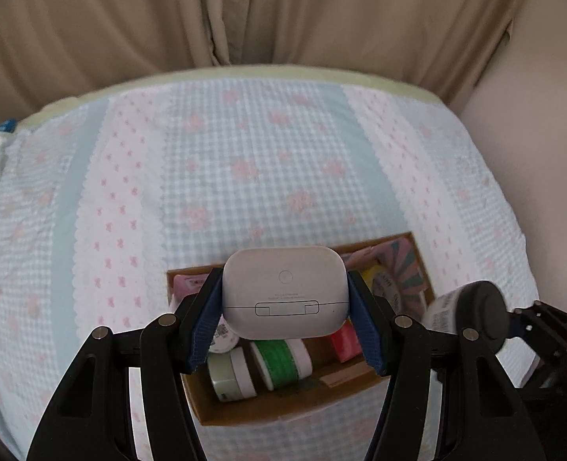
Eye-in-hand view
camera to the pale jar seen at (230, 375) longer than camera to the red block seen at (345, 340)? True or false? False.
Verify: the white earbud case seen at (284, 291) has smaller depth from the camera than the green tape roll seen at (280, 363). True or false? True.
From where the camera sits, does the brown cardboard box seen at (270, 409) lie nearer than the black-lidded jar seen at (479, 310)? True or false? False.
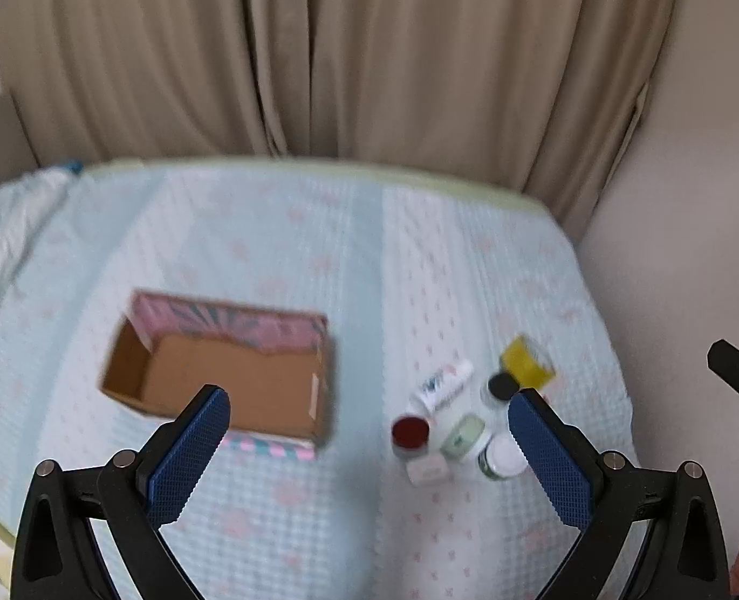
camera to the point at (593, 239) longer than camera to the open cardboard box seen at (225, 375)? True or false? True.
Verify: the point at (273, 335) has smaller depth from the camera than the point at (436, 94). True or false? True.
From where the camera sits, does the point at (180, 153) lie nearer than the point at (372, 76)? True or false? False.
